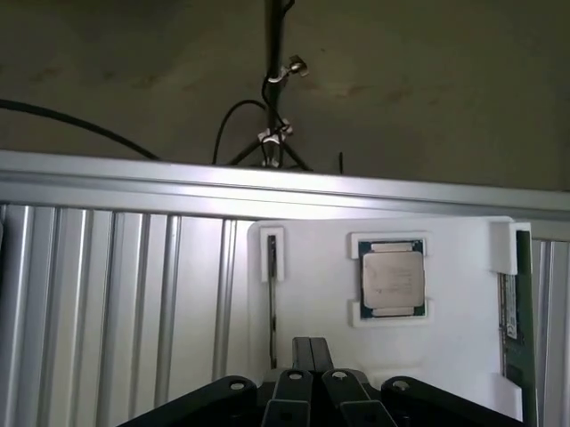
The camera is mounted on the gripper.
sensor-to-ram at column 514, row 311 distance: 23.8 centimeters
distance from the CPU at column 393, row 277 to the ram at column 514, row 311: 8.8 centimeters
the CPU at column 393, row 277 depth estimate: 23.7 centimeters
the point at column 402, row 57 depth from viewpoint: 117.0 centimeters
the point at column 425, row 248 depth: 24.1 centimeters
